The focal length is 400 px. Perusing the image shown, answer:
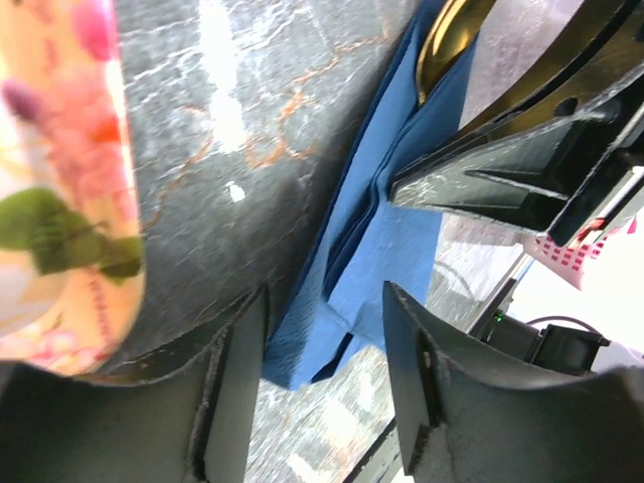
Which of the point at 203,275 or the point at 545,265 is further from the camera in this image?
the point at 545,265

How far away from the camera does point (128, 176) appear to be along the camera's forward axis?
0.259 ft

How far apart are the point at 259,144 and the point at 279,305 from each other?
0.230 feet

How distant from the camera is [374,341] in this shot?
224 millimetres

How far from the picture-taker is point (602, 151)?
0.164 metres

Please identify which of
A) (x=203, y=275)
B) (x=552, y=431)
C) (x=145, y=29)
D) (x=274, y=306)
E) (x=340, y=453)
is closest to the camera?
(x=552, y=431)

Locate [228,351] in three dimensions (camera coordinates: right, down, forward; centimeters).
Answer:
(-2.3, 2.5, 9.0)

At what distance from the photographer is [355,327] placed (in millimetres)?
209

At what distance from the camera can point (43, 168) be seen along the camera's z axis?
0.260ft

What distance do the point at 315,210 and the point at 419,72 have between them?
78mm

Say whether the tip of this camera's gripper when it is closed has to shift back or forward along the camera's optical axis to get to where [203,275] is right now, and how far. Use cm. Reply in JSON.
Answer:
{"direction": "back", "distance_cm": 2.2}

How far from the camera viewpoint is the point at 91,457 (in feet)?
0.145

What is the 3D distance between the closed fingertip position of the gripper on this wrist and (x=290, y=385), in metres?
0.060

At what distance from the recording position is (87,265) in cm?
8.9

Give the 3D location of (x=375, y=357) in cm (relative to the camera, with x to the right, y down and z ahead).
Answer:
(3.4, 8.0, 27.6)

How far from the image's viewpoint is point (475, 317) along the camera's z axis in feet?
1.651

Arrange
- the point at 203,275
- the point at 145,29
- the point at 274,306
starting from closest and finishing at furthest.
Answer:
the point at 145,29
the point at 203,275
the point at 274,306

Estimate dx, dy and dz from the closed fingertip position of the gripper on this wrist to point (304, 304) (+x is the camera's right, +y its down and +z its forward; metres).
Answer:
(-0.008, 0.007, 0.016)

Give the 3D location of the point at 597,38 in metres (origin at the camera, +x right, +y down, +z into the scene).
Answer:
(0.108, -0.082, 0.156)

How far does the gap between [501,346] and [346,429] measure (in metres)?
0.318

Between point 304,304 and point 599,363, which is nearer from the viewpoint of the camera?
point 304,304

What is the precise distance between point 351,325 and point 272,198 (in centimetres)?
9.5

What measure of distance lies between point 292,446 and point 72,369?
169mm

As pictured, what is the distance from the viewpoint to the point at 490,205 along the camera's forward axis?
0.656ft

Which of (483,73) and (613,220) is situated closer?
(613,220)

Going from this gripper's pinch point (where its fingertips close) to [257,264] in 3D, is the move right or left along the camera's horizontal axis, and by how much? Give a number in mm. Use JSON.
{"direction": "left", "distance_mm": 24}

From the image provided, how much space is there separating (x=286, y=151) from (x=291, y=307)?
6.3cm
